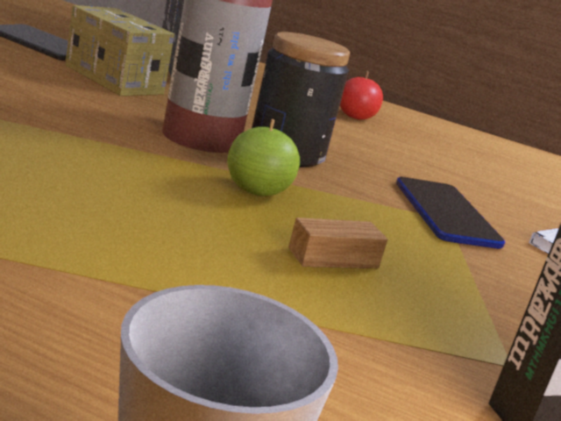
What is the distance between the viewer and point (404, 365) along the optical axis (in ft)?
1.645

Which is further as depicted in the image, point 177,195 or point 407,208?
point 407,208

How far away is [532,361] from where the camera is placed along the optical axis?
0.445 m

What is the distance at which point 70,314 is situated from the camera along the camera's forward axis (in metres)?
0.469

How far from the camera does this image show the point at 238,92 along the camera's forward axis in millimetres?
786

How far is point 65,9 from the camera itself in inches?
51.64

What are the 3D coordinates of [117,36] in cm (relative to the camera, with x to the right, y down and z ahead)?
(-19.4, -20.6, 90.0)

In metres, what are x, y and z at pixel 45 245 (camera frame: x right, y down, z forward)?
(-0.167, 0.025, 0.539)

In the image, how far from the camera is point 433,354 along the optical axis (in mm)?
522

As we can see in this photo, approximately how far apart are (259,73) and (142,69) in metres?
0.309

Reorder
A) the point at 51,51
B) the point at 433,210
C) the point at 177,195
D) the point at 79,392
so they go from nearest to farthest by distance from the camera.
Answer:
the point at 79,392, the point at 177,195, the point at 433,210, the point at 51,51

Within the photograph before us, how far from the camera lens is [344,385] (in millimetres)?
465

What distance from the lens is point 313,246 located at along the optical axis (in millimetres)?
594

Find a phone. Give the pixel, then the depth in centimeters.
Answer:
(36, 39), 103.8 centimeters

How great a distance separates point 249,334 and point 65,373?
14.8 cm

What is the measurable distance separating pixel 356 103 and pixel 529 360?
63.3 cm

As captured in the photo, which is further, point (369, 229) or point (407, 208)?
point (407, 208)

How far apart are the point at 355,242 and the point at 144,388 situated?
371mm

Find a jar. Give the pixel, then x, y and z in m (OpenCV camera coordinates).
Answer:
(302, 92), at (0.023, -0.121, 0.781)
